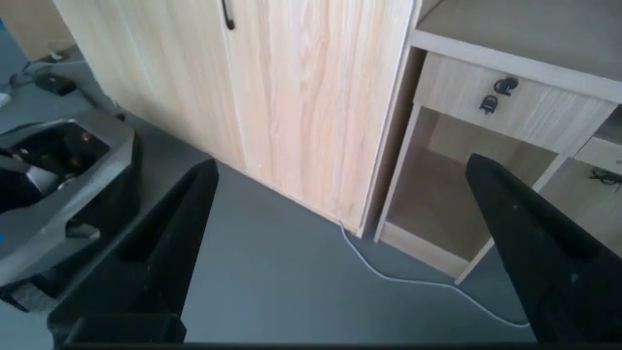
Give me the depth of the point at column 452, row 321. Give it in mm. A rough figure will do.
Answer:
869 mm
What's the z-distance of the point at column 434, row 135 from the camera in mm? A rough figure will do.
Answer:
1035 mm
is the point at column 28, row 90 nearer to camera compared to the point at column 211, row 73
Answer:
No
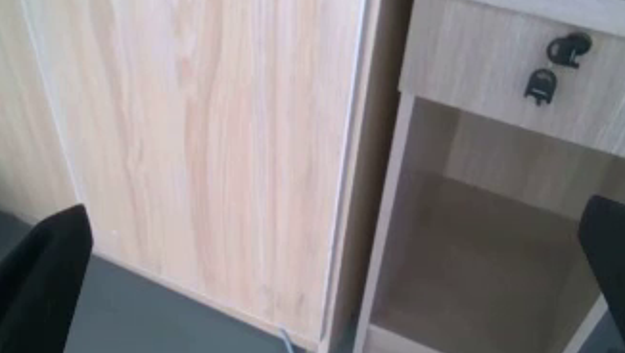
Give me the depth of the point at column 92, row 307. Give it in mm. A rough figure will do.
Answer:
1014 mm
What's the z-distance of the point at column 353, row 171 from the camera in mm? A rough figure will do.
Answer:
714 mm
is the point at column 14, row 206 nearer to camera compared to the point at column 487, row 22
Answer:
No
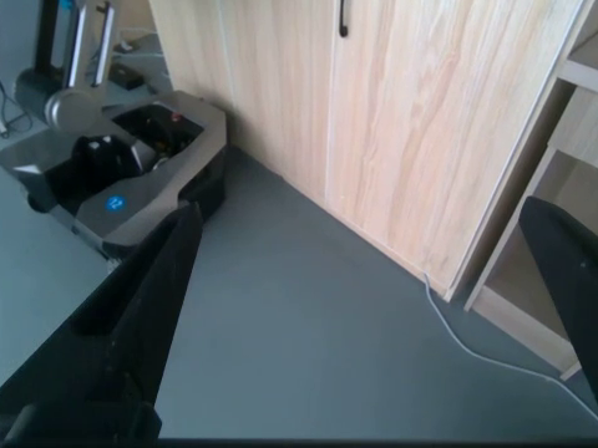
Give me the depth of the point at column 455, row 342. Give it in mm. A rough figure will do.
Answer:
973 mm
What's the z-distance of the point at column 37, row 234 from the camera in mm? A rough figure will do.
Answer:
1202 mm
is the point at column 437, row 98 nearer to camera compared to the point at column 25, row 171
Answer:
Yes
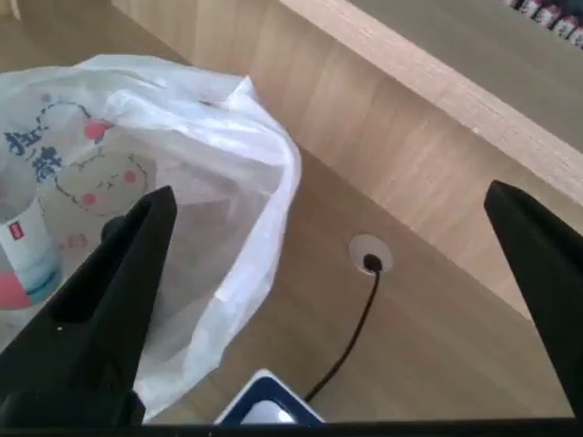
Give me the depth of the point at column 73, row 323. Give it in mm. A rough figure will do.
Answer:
75 mm
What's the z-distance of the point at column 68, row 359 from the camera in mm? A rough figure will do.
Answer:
65 mm
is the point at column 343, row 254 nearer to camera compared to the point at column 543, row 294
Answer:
No
